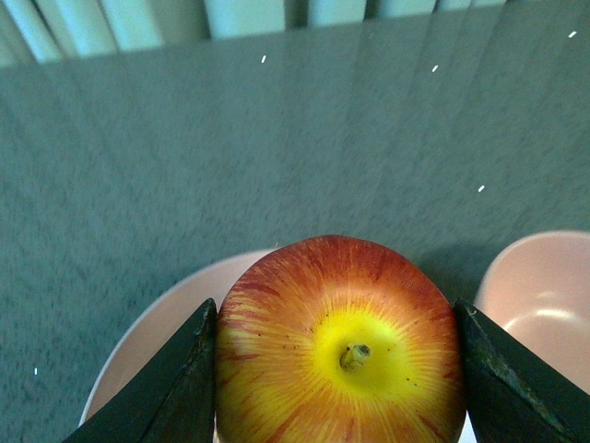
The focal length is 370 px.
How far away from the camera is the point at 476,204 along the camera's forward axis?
0.30 metres

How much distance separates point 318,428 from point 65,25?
473 mm

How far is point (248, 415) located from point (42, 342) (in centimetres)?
19.9

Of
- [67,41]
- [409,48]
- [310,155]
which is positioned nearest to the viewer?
[310,155]

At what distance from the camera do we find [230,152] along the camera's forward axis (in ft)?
1.07

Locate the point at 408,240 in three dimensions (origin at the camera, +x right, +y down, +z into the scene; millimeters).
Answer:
(85, 10, 273)

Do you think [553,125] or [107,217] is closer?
[107,217]

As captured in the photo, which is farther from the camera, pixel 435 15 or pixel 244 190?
pixel 435 15

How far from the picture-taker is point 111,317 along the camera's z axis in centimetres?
22.6

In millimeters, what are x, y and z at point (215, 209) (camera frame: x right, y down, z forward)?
(-61, -13, 284)

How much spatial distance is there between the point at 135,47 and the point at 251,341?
0.46 meters

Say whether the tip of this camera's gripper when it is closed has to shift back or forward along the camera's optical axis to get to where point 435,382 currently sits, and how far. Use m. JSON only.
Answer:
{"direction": "back", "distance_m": 0.020}

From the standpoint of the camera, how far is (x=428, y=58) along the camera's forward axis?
441 millimetres

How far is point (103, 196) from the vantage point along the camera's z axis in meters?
0.29

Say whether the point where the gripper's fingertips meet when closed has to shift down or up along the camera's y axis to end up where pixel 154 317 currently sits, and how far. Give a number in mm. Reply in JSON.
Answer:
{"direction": "down", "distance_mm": 28}

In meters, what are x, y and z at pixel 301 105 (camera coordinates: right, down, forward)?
(0.007, -0.124, 0.374)

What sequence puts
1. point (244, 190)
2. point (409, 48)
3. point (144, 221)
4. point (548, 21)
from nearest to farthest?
point (144, 221), point (244, 190), point (409, 48), point (548, 21)

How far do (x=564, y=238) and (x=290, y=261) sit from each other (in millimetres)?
193

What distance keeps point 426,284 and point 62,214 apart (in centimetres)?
28.0

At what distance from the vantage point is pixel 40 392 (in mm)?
200

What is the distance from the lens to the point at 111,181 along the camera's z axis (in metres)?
0.30

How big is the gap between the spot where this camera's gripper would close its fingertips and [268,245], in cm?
16.6

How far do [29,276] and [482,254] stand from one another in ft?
1.04

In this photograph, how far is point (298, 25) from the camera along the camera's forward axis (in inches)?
19.23

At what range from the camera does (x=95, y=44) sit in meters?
0.41

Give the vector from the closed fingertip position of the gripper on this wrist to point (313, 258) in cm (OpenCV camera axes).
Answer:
(-0.4, -1.3, -0.7)

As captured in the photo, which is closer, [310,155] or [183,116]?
[310,155]
